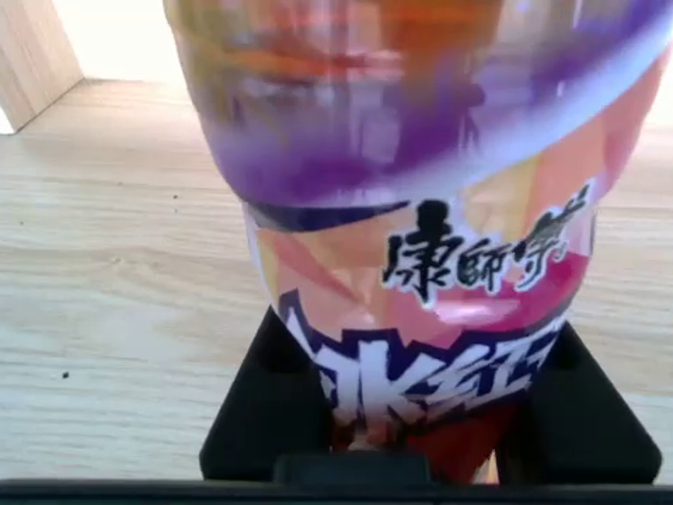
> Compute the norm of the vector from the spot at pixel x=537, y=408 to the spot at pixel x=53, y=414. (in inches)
8.2 in
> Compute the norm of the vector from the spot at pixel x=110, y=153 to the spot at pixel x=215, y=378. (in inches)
8.7 in
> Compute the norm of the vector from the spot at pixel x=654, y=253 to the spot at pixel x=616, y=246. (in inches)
0.9 in
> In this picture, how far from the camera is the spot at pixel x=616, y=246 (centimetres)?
26.6 cm
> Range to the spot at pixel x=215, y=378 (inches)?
8.4 in
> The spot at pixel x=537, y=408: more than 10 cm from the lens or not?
no
